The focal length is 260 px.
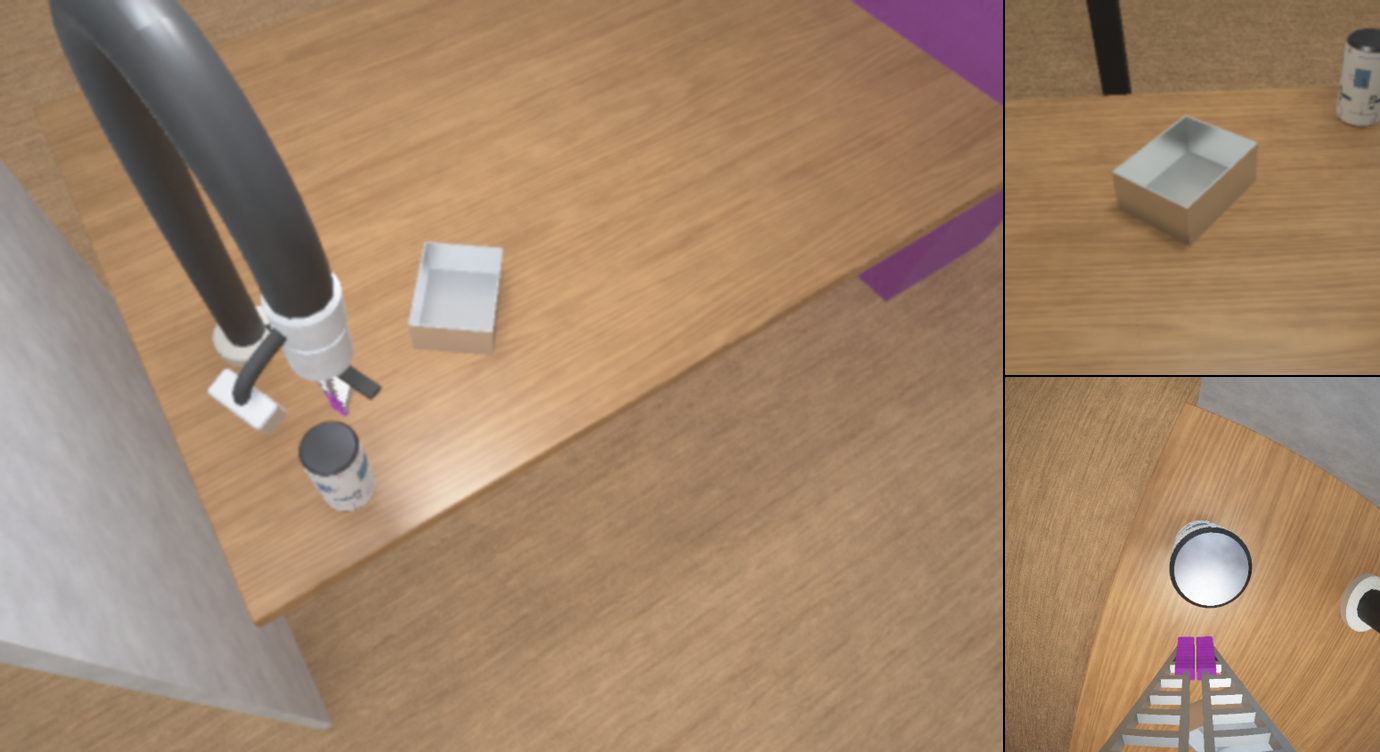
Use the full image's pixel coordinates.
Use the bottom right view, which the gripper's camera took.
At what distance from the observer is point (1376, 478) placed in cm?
41.8

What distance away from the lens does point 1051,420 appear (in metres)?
0.996

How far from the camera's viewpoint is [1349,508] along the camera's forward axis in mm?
315

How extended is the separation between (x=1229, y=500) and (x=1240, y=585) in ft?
0.464

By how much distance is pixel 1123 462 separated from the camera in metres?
1.064

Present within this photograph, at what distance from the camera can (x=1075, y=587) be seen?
3.852 feet

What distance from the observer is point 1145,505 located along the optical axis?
306 mm

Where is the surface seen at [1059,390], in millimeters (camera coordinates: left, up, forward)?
(653, 848, 964)

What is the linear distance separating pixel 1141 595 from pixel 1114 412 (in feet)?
3.393

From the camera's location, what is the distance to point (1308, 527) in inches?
12.56

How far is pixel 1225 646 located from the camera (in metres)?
0.350

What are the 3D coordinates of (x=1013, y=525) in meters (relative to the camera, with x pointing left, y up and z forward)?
(0.900, 0.201, 1.094)

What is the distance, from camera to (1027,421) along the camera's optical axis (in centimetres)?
98.7

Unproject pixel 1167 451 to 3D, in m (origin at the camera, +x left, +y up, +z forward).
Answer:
(0.030, 0.136, 0.294)

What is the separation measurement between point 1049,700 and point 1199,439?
1.701 metres
